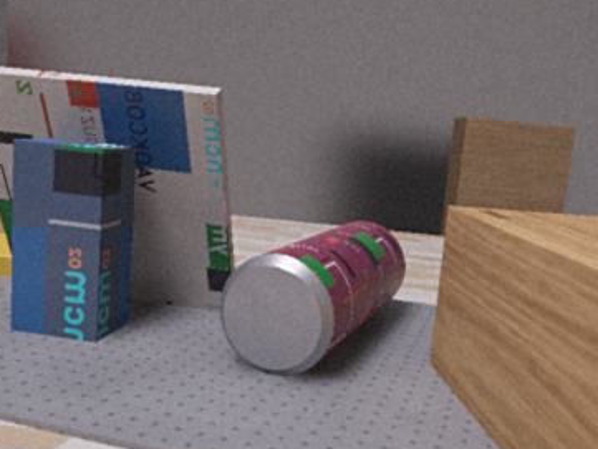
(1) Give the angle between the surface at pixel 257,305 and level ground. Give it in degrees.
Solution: 90 deg
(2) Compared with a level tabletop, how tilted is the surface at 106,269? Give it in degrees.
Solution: 90 deg
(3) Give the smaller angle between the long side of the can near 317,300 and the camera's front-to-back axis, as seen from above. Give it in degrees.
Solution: 22 deg
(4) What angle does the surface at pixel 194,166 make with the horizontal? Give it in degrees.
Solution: 67 deg
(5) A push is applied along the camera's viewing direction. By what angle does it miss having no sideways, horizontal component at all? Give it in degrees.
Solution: 81 deg
